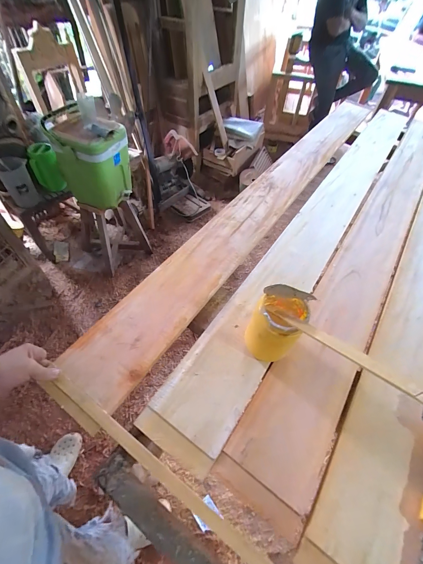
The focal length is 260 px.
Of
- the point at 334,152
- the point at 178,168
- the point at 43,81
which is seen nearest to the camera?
the point at 334,152

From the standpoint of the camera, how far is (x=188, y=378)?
517 mm

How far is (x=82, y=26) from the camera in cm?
122.3

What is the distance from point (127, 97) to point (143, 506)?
1.849 meters

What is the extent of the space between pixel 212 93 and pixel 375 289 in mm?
1934

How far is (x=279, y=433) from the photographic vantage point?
1.558 ft

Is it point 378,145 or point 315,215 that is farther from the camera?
point 378,145

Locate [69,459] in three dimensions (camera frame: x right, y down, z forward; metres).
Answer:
(-0.569, 0.714, 1.057)

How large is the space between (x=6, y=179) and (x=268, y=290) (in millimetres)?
1323

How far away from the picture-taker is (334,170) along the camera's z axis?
1.008m

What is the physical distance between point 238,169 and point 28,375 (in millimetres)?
2041

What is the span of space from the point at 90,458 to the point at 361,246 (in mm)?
1316

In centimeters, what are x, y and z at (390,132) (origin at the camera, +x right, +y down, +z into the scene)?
(84.4, -70.7, 124.0)

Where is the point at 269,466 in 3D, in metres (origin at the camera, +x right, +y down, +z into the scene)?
(0.099, 0.313, 0.446)

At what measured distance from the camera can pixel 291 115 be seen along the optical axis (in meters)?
2.338

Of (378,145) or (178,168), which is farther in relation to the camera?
(178,168)

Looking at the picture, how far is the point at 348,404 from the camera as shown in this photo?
51.9 centimetres

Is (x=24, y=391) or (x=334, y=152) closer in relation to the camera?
(x=334, y=152)

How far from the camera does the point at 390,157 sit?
110.5cm

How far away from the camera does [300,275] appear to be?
2.183 ft

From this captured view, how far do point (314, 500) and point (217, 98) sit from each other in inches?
91.83

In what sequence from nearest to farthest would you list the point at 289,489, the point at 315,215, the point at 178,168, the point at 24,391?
the point at 289,489 → the point at 315,215 → the point at 24,391 → the point at 178,168

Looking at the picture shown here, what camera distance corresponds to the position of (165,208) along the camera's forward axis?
1.958 metres
